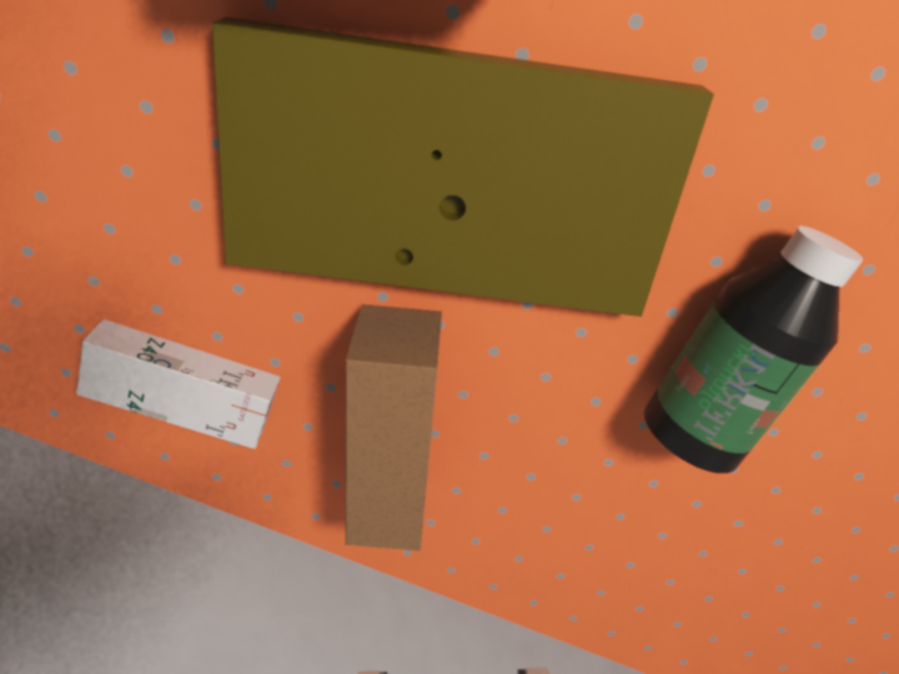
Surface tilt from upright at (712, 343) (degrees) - 19°
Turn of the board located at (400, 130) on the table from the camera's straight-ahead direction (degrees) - 86°
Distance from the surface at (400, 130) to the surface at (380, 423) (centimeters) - 13.8 centimeters
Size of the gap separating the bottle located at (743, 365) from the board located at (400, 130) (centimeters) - 2.8 centimeters
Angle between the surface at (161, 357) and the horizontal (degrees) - 90°
